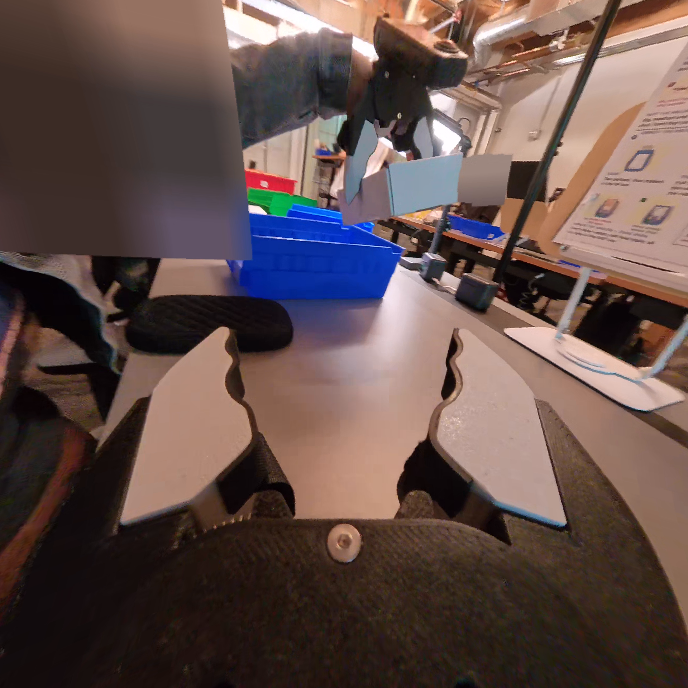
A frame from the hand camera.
**Question:** What is the distance between the camera and point (53, 661)?
A: 4.0 cm
B: 6.9 cm
C: 11.7 cm
**Answer:** A: 4.0 cm

**Question:** Quick one: depth of point (425, 345)?
A: 43.5 cm
B: 22.7 cm
**Answer:** A: 43.5 cm

**Question:** How far from the camera would you say point (524, 94) is?
A: 234.4 cm
B: 121.8 cm
C: 451.0 cm
**Answer:** C: 451.0 cm

**Question:** In this picture, how far from the camera is point (658, 386)?
A: 83.0 cm
B: 24.2 cm
C: 153.7 cm
D: 44.8 cm
**Answer:** D: 44.8 cm

